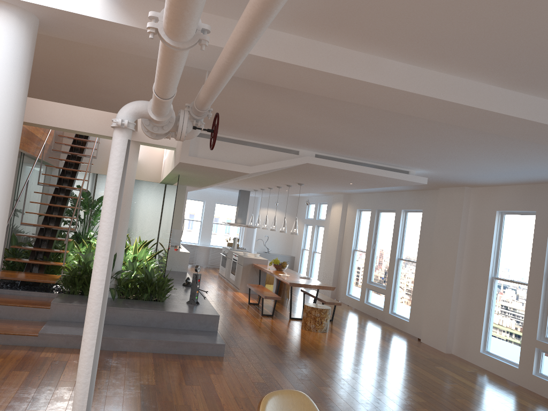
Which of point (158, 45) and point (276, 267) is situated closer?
point (158, 45)

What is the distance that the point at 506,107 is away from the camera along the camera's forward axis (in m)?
3.23

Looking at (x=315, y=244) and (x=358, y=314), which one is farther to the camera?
(x=315, y=244)

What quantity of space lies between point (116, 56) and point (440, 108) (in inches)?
91.1

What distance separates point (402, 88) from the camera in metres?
3.01

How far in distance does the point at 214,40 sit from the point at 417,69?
4.30ft

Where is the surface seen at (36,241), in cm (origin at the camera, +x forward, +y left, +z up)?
(725, 363, -55)

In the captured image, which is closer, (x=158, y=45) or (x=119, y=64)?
(x=158, y=45)

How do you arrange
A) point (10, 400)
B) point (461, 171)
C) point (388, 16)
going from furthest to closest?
point (461, 171)
point (10, 400)
point (388, 16)

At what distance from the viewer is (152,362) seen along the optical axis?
5.19m

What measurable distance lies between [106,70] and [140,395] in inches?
111

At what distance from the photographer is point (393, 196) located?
33.1 ft

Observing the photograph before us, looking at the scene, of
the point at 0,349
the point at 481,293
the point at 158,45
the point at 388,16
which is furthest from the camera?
the point at 481,293

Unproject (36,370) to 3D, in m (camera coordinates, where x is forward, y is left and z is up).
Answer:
(4.51, 2.25, -1.56)

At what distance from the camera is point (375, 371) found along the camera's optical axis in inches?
238

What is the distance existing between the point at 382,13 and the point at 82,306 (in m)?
5.07

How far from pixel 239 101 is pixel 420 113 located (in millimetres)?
1568

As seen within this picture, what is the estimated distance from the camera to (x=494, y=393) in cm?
579

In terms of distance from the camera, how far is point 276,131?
17.4 ft

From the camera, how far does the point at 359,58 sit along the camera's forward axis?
293cm

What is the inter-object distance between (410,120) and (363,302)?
734 cm

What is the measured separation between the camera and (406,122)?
4117 mm

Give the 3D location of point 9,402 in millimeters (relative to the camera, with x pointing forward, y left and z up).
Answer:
(3745, 2084, -1556)
